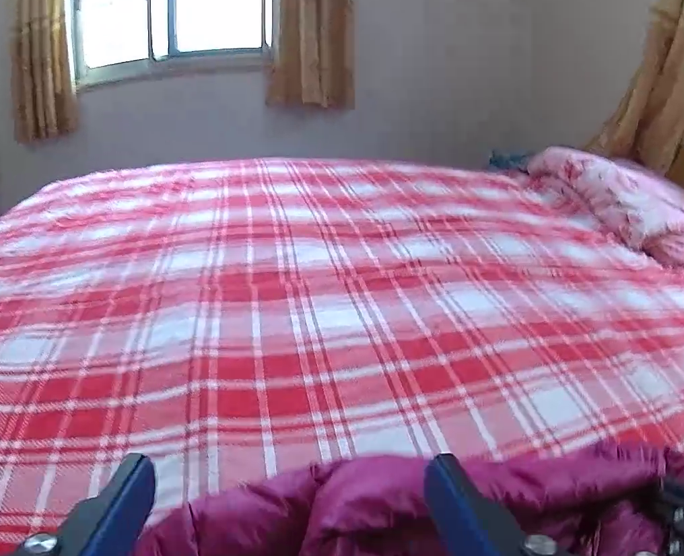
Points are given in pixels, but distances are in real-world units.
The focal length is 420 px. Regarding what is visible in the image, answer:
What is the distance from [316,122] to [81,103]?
3.774 feet

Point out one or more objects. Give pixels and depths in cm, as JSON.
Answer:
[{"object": "plaid bed", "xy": [283, 287], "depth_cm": 47.8}]

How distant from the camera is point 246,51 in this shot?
1.727 m

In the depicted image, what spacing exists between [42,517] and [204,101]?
1.897m

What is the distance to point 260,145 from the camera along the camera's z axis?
1874 millimetres

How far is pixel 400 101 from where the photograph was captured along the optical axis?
1.892 metres

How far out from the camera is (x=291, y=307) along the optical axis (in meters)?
0.437

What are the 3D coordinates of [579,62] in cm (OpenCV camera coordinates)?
(106.7, -99.1, 143.5)

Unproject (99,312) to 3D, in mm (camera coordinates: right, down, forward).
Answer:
(-268, 31, 404)

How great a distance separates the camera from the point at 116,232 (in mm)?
632

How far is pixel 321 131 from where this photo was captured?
189.5 cm

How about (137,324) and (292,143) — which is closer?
(137,324)

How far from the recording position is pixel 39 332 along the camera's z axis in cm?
36.0

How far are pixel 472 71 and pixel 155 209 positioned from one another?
1.792 metres

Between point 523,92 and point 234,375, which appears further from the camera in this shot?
point 523,92

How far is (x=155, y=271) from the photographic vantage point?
0.500 metres

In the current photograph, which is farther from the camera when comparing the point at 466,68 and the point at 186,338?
the point at 466,68

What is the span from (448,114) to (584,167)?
1.132 m
